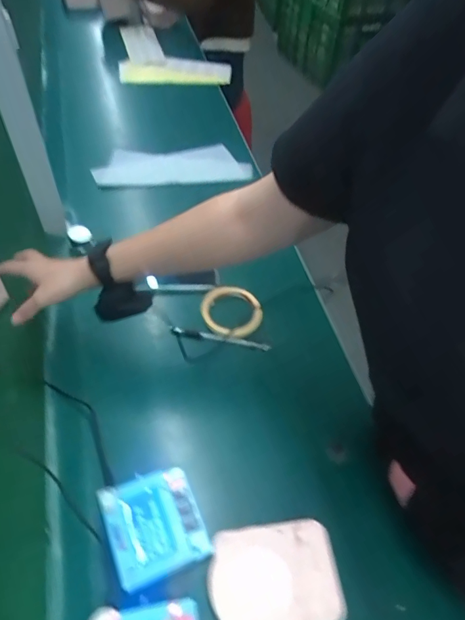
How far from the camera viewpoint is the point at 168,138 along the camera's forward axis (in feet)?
4.48

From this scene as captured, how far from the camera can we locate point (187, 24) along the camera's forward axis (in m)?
1.39

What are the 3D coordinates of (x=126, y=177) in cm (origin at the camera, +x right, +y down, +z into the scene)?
(-21.4, -26.9, 89.1)

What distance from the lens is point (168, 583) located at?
467mm

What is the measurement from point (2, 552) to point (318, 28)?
9.231 ft

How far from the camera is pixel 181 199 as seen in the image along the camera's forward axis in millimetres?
920

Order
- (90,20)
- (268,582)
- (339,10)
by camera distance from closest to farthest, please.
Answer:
(268,582), (90,20), (339,10)

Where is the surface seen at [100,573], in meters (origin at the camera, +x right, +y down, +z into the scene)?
(-0.149, 0.298, 0.499)

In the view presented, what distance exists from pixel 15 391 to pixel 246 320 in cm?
35.7

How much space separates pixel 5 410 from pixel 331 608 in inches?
18.06

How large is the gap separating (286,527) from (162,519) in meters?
0.14

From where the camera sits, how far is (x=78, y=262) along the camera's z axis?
0.54m

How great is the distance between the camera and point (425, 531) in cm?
46.9

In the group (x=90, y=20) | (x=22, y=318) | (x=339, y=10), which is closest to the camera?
(x=22, y=318)

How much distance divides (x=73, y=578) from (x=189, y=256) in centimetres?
37.9

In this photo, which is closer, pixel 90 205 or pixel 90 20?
pixel 90 205

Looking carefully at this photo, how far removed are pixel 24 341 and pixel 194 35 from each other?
1.20 m

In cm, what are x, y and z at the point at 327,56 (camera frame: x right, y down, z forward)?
(51.2, -136.6, 237.8)

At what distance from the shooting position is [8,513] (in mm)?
528

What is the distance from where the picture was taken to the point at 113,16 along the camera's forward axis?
1.39m

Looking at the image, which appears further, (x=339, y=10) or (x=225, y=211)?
(x=339, y=10)

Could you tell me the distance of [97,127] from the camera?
47.01 inches

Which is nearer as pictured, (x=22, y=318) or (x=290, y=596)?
(x=290, y=596)
